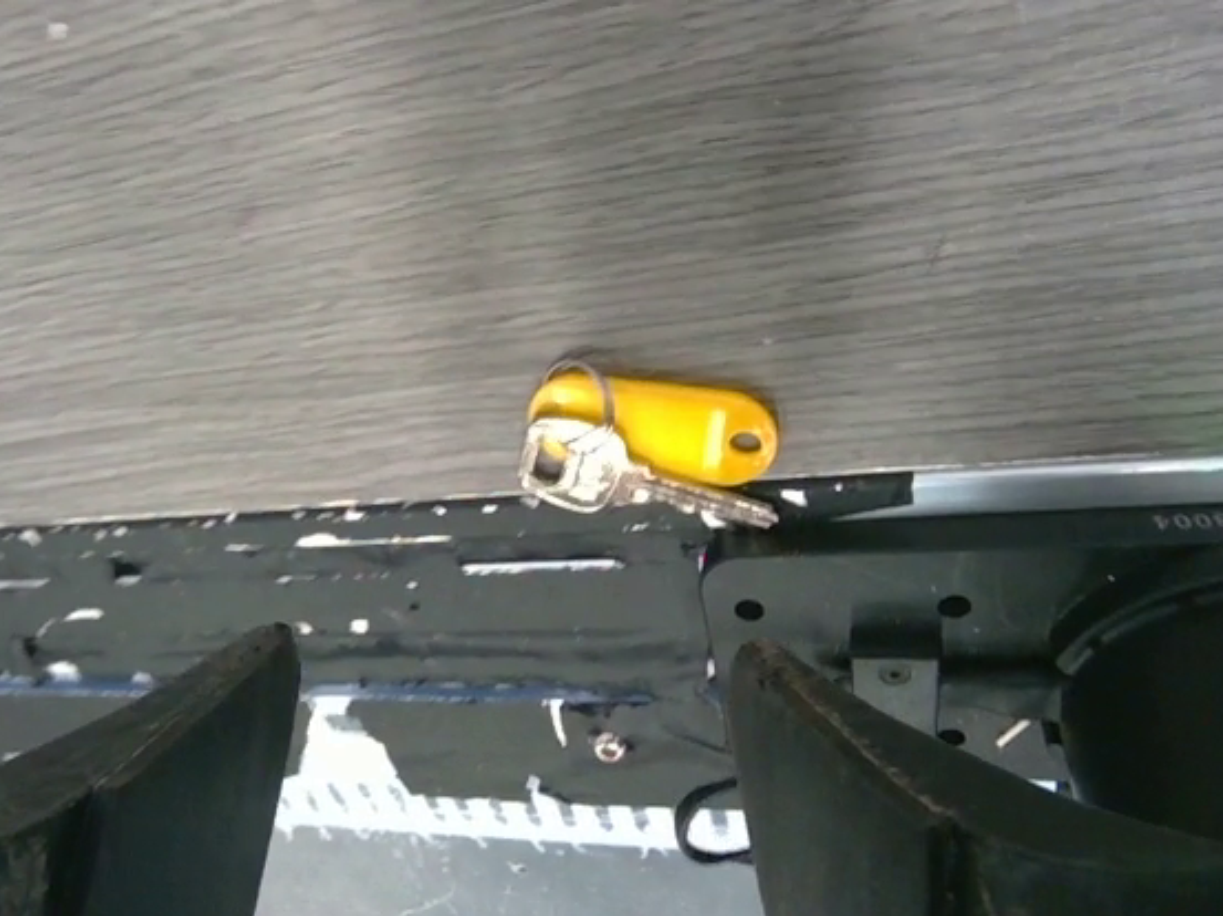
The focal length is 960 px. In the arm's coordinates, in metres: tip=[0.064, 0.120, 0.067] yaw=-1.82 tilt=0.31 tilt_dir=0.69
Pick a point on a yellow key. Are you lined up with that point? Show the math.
Yellow key: pixel (699, 432)
Where the gripper would land: (585, 452)
Offset right in the image ≈ 0.022 m
Offset up in the image ≈ 0.009 m
Image right, in the arm's axes = (cos(yaw), sin(yaw)) = (cos(-1.82), sin(-1.82)) = (-0.247, -0.969)
Image up, in the arm's axes = (-sin(yaw), cos(yaw)) = (0.969, -0.247)
Move = offset right × image right + offset up × image up = 0.022 × (-0.247, -0.969) + 0.009 × (0.969, -0.247) = (0.003, -0.024) m
Target = tip + move = (0.064, 0.120) + (0.003, -0.024) = (0.067, 0.096) m
Length of the move = √(0.003² + (-0.024)²) = 0.024 m
Lined up (within 0.02 m)? 0.024 ≥ 0.02, so no
